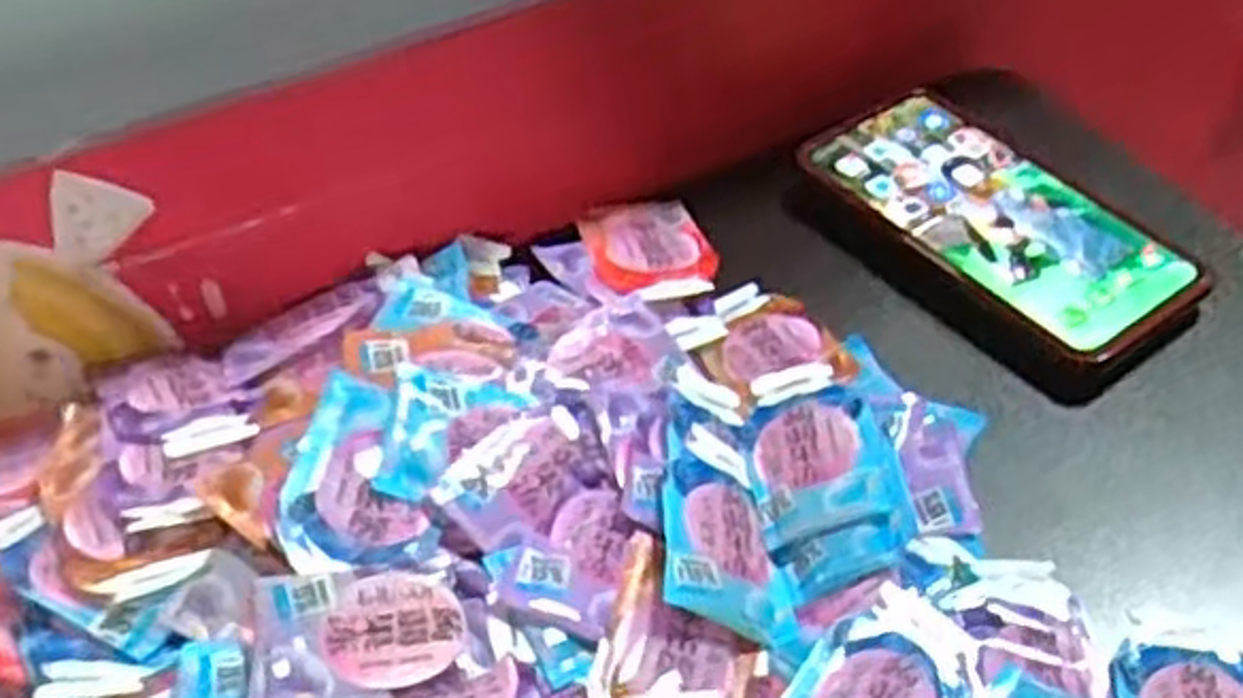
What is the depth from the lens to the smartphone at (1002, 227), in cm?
52.8
